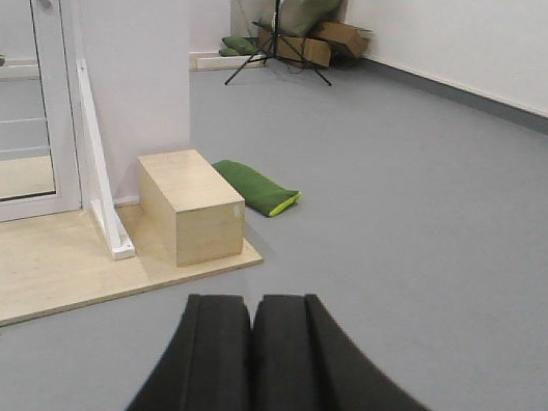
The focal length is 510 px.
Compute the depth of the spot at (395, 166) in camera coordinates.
259 cm
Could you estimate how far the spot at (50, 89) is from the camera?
172 cm
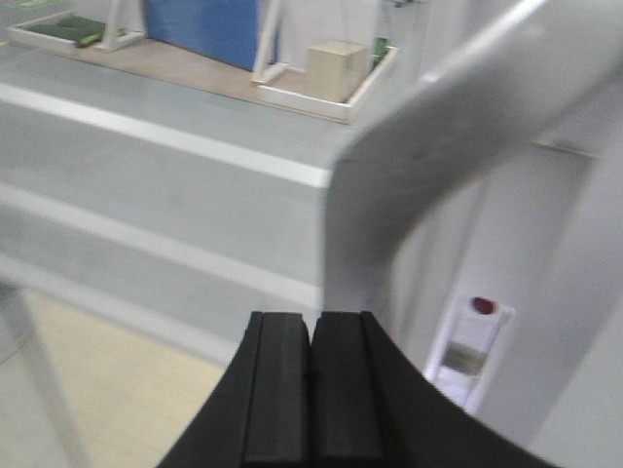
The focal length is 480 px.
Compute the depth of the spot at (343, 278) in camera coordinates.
18 cm
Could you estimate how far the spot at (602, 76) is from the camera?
12 cm
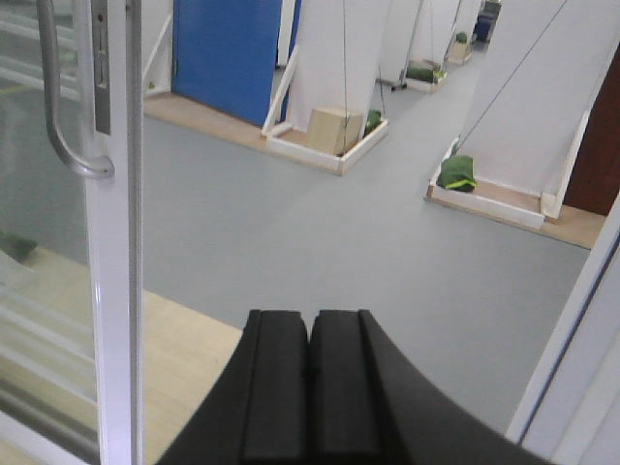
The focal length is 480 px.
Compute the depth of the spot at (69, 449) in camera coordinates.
104 cm
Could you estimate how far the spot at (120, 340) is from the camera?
82 cm
